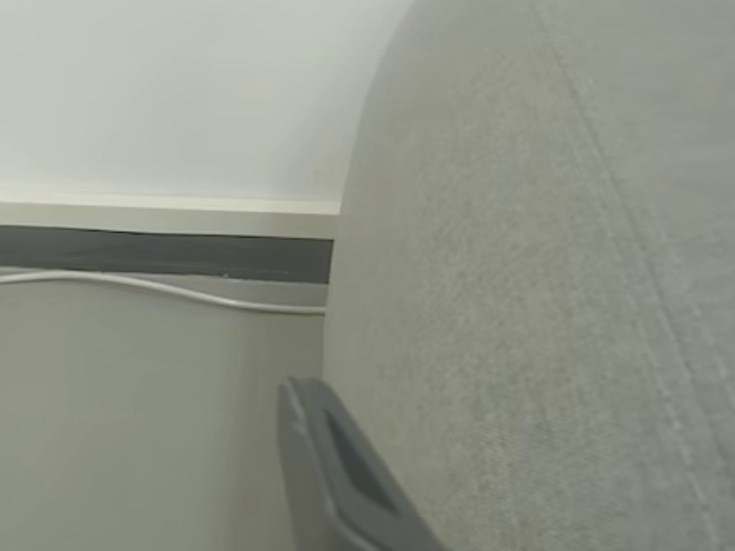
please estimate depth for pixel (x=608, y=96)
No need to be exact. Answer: 22 cm
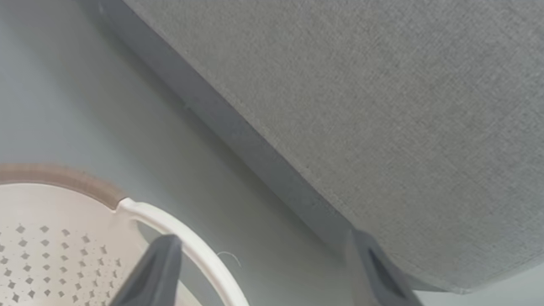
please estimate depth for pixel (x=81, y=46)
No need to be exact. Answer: 51 cm
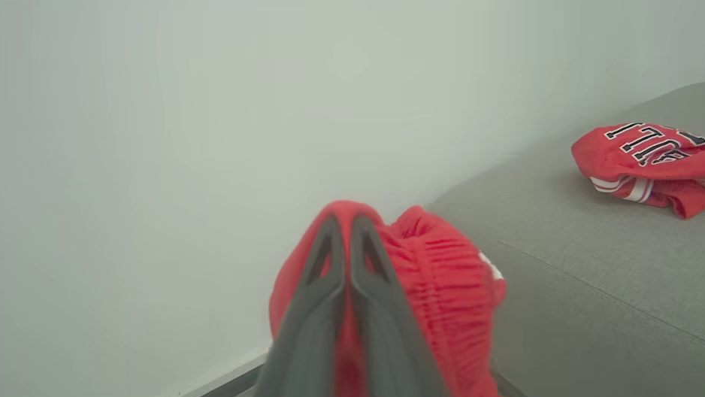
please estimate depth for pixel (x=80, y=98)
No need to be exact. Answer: 47 cm
